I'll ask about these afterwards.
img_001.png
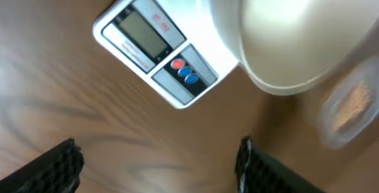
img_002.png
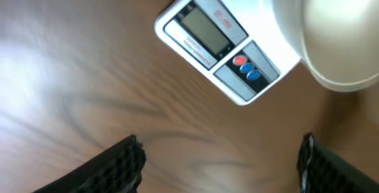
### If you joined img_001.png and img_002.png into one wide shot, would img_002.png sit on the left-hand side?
yes

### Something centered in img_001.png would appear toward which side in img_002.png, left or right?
right

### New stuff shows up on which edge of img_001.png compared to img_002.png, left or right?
right

